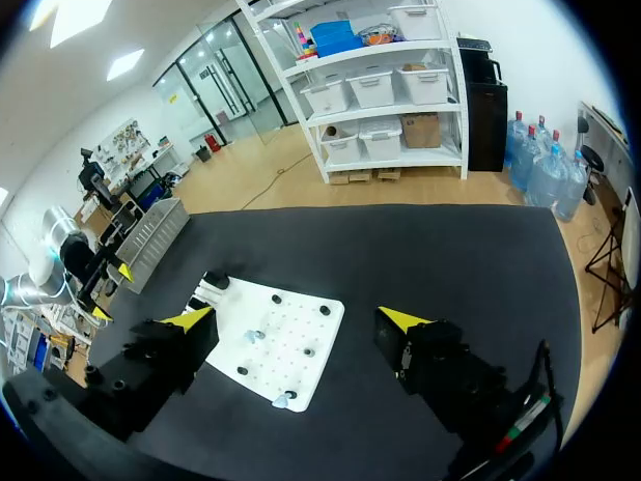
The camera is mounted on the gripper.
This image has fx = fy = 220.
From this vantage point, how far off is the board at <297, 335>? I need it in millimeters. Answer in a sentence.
The camera is separated from the board at <297, 335> by 273 millimeters.

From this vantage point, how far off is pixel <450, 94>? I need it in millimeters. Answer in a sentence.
The camera is separated from pixel <450, 94> by 1038 millimeters.

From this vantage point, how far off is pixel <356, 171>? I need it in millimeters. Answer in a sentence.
The camera is separated from pixel <356, 171> by 1720 millimeters.

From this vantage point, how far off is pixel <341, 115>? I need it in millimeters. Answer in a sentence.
The camera is separated from pixel <341, 115> by 1287 millimeters.

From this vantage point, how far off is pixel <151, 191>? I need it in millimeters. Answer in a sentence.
The camera is separated from pixel <151, 191> by 2836 millimeters.

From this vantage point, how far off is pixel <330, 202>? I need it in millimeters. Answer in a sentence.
The camera is separated from pixel <330, 202> by 1665 millimeters.

